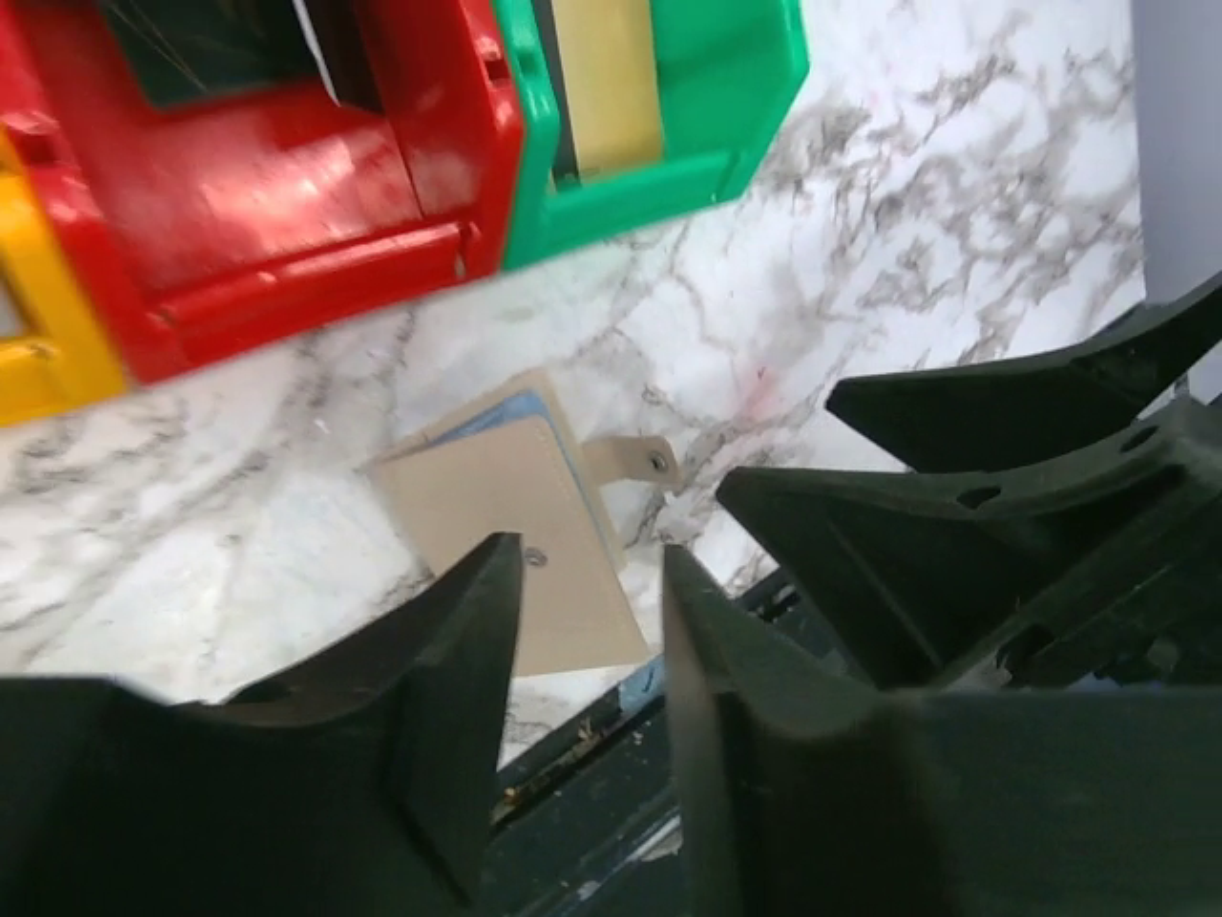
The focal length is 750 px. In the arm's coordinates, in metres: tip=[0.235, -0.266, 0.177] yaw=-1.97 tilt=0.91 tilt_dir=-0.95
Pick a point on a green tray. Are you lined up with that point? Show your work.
Green tray: pixel (732, 56)
Spot straight below the gripper: (362, 469)
Gap right in the picture ~ 0.131 m
Gap up in the picture ~ 0.155 m
Picture right, in the arm's axes = (cos(yaw), sin(yaw)) = (cos(-1.97), sin(-1.97)) = (-0.389, -0.921)
Picture up, in the arm's axes = (-sin(yaw), cos(yaw)) = (0.921, -0.389)
Move = gap right * picture right + gap up * picture up = 0.131 * (-0.389, -0.921) + 0.155 * (0.921, -0.389) = (0.092, -0.181) m
New position = tip + move = (0.235, -0.266) + (0.092, -0.181) = (0.327, -0.447) m
Length of the move = sqrt(0.092**2 + (-0.181)**2) = 0.203 m
Lined up (within 0.02 m)? 0.203 >= 0.02, so no
